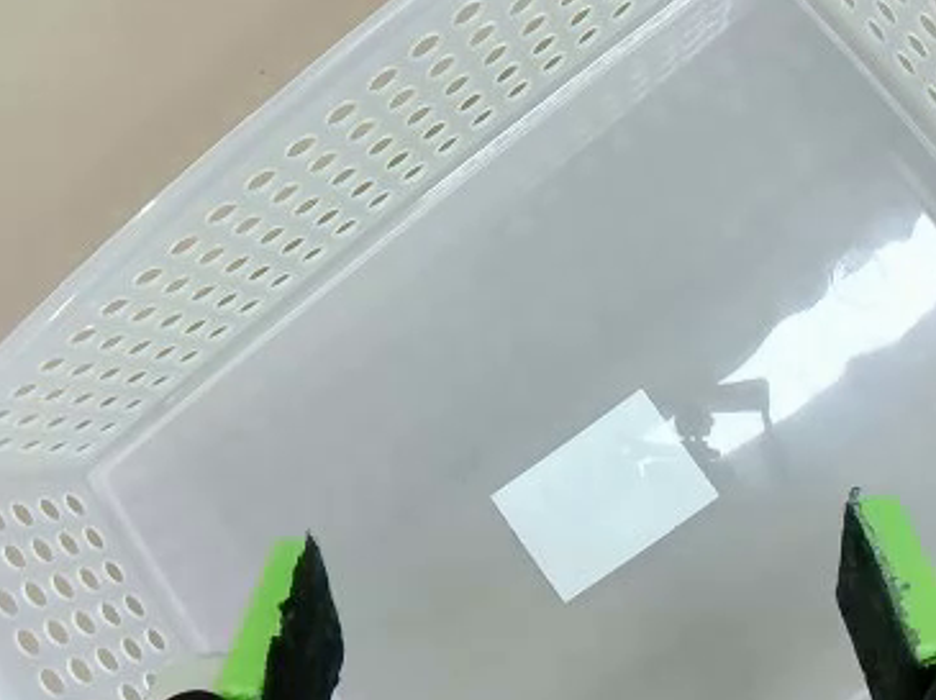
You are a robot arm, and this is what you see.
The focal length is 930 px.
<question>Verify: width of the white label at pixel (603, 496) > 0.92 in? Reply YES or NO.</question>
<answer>YES.</answer>
